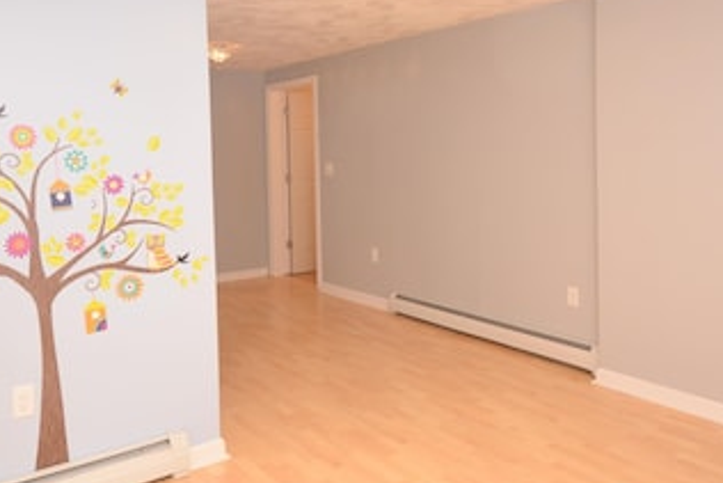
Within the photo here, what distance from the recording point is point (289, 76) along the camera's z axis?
5961 mm

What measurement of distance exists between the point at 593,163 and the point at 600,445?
157 cm

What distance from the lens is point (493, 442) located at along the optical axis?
2934 millimetres

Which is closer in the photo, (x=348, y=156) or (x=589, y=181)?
(x=589, y=181)

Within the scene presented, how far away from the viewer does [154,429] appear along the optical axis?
2.61 meters

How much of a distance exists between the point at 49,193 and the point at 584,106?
2926 millimetres

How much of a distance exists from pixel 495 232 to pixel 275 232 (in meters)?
3.01

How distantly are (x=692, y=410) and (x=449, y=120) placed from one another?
2370 mm

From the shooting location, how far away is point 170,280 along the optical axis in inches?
101

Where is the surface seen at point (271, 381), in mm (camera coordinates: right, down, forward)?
(-544, 807, 3716)

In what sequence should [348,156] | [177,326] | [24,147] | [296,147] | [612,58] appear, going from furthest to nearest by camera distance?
[296,147] → [348,156] → [612,58] → [177,326] → [24,147]

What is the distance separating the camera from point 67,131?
2.25 m

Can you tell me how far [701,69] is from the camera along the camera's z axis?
2.95 metres

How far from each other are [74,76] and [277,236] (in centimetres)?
442

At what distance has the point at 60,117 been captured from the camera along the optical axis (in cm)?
223

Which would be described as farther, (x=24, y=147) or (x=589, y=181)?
(x=589, y=181)

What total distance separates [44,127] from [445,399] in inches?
95.3

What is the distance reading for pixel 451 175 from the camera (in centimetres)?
451

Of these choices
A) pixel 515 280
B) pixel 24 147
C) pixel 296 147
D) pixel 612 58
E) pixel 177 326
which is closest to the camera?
pixel 24 147

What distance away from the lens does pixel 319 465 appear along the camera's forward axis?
2738mm

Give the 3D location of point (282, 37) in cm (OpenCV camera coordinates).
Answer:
(-61, -159, 447)

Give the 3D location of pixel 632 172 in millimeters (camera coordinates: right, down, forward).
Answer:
(1493, -397, 3321)

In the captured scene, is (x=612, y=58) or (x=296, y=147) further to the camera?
(x=296, y=147)
